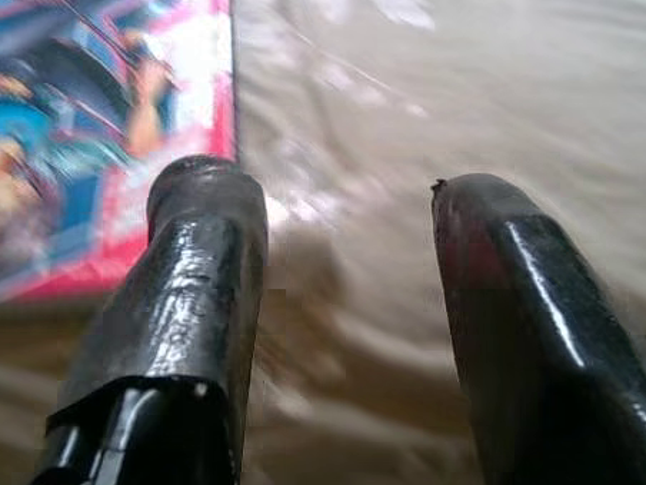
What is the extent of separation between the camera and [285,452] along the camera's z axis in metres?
0.229

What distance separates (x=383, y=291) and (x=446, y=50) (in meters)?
0.161

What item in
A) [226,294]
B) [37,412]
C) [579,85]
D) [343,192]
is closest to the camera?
[226,294]

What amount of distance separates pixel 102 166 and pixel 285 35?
131 millimetres

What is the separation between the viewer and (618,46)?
13.39 inches

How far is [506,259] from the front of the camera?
0.223 ft

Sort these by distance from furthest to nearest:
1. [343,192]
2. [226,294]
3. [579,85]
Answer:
1. [579,85]
2. [343,192]
3. [226,294]

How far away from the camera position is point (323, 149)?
0.874ft

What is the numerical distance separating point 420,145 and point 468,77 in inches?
2.45

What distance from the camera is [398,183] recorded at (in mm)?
261

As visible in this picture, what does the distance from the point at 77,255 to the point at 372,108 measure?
155 mm

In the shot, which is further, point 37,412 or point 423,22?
point 423,22

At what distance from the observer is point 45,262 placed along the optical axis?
8.33 inches

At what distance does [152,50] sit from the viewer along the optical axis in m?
0.280

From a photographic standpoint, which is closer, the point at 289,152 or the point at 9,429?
the point at 9,429

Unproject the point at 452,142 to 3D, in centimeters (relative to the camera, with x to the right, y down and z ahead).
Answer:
(6.3, -4.9, 28.0)

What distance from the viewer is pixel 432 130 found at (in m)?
0.283

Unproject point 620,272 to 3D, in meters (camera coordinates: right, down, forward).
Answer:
(0.131, 0.013, 0.250)

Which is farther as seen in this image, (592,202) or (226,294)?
(592,202)

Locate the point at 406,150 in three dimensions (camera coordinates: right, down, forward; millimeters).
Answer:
(40, -44, 273)

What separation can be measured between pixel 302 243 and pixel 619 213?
0.151m

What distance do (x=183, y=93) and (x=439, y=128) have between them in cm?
12.5

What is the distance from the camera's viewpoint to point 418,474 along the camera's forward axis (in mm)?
247
